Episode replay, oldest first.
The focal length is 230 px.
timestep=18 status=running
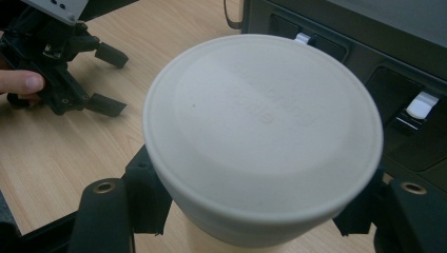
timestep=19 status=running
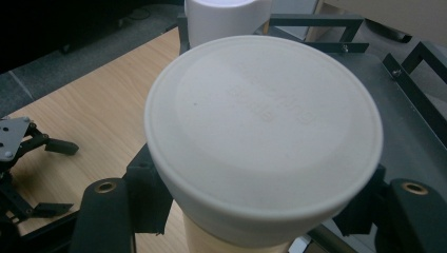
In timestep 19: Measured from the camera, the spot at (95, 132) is 38 cm away.
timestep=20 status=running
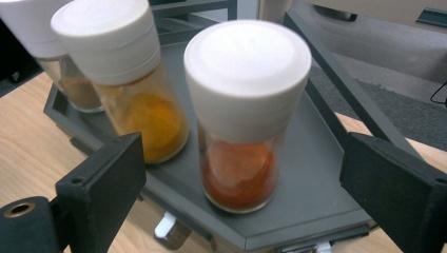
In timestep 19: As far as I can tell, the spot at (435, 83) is 144 cm from the camera.
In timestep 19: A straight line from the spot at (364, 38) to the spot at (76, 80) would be 197 cm long.
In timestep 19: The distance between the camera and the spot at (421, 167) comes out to 23 cm.
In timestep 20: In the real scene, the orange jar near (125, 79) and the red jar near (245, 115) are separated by 9 cm, point to point.
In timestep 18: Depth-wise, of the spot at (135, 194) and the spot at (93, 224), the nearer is the spot at (93, 224).
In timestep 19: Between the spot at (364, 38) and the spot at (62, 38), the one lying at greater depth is the spot at (364, 38).
